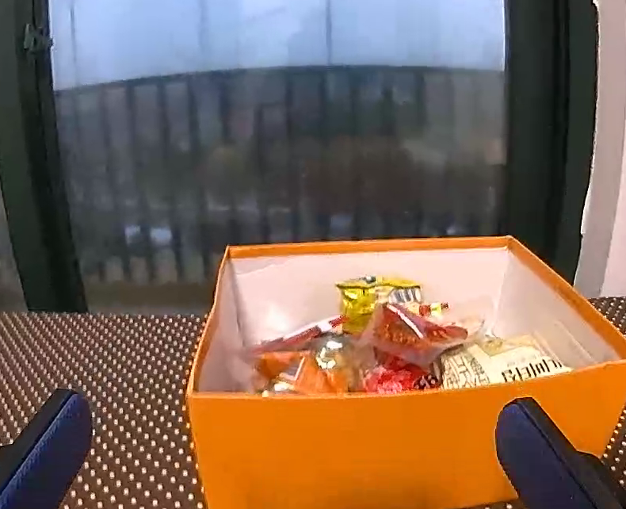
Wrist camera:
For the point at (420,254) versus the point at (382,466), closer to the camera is the point at (382,466).
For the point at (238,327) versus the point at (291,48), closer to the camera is the point at (238,327).
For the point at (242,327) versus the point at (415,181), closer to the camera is the point at (242,327).
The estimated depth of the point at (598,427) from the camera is 28.1 centimeters.
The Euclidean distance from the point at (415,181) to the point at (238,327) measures 38.3 centimeters.
